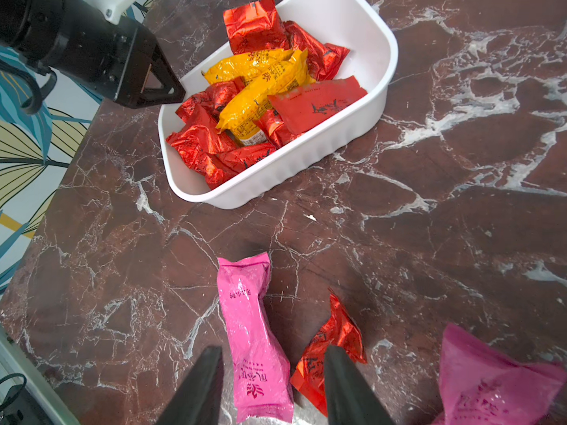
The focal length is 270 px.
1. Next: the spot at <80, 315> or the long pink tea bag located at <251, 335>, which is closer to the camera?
long pink tea bag located at <251, 335>
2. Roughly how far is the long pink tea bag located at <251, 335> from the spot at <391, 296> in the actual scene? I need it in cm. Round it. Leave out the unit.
12
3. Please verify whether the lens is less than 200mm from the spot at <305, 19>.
Nope
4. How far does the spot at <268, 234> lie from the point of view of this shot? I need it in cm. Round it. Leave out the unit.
29
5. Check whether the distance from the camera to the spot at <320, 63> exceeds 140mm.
Yep
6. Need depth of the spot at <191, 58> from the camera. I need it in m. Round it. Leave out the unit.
0.43
